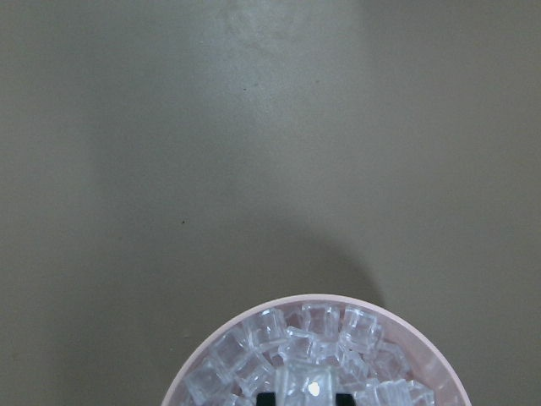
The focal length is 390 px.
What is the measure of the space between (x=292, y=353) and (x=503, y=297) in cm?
20.8

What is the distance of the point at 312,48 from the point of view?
0.357m

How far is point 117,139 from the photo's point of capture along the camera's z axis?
0.341m

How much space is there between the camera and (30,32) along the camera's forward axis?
346 mm

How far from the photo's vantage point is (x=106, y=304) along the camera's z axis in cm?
32.7

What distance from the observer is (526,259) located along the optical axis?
347mm

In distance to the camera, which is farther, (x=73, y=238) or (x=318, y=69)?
(x=318, y=69)

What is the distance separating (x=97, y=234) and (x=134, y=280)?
5.0 cm

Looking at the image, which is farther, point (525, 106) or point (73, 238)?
point (525, 106)

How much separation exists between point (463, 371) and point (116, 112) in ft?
1.232

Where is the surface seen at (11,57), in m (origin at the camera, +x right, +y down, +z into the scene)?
(-0.230, -0.128, 0.343)

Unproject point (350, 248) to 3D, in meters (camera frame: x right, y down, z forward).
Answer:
(0.069, 0.041, 0.341)

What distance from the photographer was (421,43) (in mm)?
362

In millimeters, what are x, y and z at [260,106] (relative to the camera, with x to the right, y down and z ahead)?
(-10, -85, 350)

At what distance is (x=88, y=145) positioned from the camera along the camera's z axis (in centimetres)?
33.9

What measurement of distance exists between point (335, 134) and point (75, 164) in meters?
0.228

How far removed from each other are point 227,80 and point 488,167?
0.248 meters

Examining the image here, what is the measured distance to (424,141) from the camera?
35.3cm

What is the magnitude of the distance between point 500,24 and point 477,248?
212 mm

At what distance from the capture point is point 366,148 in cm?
35.0

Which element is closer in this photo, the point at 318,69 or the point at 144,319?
the point at 144,319
